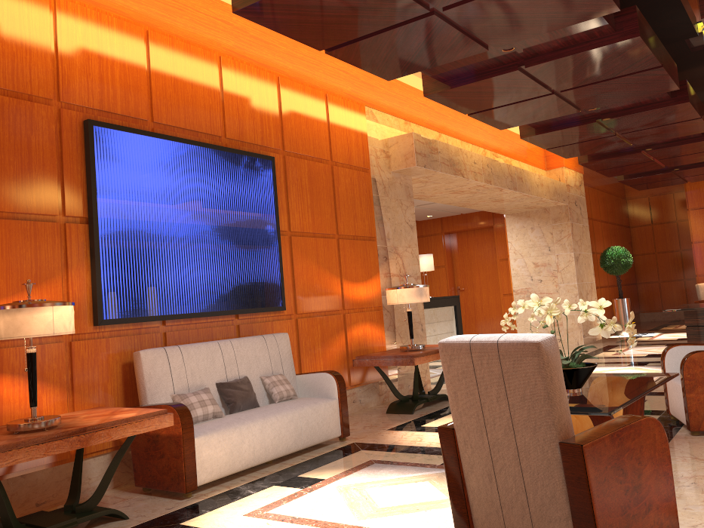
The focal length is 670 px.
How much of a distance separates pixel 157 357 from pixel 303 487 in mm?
1372

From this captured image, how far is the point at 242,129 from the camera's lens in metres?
6.05

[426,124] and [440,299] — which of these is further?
[440,299]

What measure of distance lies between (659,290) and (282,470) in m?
16.5

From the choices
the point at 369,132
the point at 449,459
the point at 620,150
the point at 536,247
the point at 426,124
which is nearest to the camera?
the point at 449,459

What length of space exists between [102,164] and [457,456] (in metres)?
3.26

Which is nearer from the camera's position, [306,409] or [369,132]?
[306,409]

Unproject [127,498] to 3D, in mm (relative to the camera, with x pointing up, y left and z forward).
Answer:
(-1523, 1458, 4361)

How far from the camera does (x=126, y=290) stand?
478 centimetres

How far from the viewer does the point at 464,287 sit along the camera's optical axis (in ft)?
53.3

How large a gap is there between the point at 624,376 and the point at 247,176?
3467 millimetres

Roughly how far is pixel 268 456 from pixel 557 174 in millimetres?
10172

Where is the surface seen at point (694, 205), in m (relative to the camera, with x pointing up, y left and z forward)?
(1.41, -8.21, 16.17)

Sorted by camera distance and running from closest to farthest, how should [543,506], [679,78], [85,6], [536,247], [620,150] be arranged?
[543,506]
[85,6]
[679,78]
[620,150]
[536,247]

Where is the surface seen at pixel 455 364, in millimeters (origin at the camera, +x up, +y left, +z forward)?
(-422, -433, 2823)

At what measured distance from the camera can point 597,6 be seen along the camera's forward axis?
5.19 metres

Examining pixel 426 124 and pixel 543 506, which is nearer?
pixel 543 506

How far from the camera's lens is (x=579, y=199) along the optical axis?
13.9 metres

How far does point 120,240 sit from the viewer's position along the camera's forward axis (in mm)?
4774

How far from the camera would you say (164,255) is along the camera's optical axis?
5089mm

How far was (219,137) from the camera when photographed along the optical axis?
5.82 meters

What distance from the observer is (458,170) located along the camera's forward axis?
909 centimetres

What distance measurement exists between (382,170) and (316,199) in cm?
152
